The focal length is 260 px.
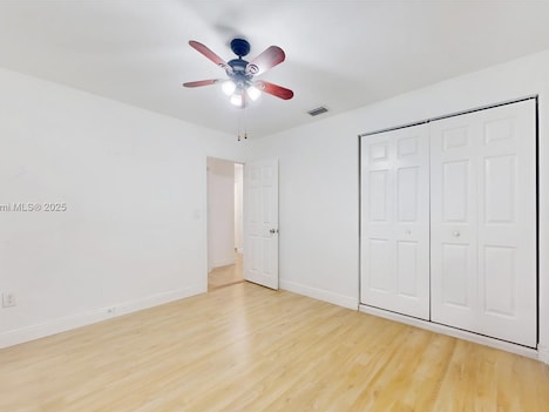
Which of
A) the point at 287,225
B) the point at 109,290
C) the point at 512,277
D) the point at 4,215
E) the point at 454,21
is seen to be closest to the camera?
the point at 454,21

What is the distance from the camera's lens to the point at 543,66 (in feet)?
6.40

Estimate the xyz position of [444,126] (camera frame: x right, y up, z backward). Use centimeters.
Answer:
(170, 79, -248)

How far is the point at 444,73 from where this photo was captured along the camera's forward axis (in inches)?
91.3

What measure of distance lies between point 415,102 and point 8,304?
4.40 metres

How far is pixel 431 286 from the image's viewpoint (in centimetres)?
255

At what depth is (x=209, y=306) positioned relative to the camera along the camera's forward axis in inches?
133

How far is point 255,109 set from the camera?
3.32 meters

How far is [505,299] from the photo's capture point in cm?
212

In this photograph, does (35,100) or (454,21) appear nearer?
(454,21)

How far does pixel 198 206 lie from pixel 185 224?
33 cm

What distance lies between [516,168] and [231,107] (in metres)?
3.01

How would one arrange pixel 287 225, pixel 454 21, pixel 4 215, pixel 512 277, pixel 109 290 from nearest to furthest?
pixel 454 21 → pixel 512 277 → pixel 4 215 → pixel 109 290 → pixel 287 225

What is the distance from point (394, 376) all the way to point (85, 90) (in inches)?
158

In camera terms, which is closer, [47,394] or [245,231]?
[47,394]

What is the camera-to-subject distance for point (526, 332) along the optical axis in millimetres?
2010

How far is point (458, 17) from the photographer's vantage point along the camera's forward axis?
5.43 ft

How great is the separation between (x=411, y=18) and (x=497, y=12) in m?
0.54

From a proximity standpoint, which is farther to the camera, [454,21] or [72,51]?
[72,51]

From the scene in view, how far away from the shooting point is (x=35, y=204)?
8.87 feet

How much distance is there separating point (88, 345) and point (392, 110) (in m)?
3.84

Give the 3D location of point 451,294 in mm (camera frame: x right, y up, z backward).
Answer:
(1733, -858, -2415)

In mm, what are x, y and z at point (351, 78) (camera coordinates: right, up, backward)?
(754, 1231, -2466)
